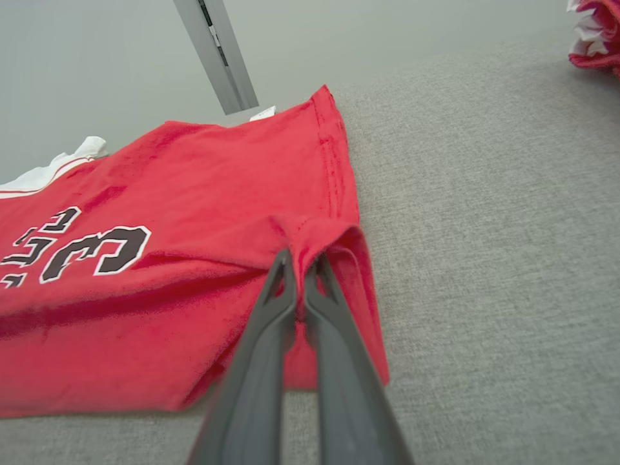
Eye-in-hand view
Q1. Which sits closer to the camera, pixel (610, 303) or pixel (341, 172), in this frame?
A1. pixel (610, 303)

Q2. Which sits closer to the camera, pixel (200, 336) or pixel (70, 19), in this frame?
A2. pixel (200, 336)

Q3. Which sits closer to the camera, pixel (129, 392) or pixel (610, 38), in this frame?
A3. pixel (129, 392)

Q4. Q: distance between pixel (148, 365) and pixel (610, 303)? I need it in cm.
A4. 18.8 centimetres

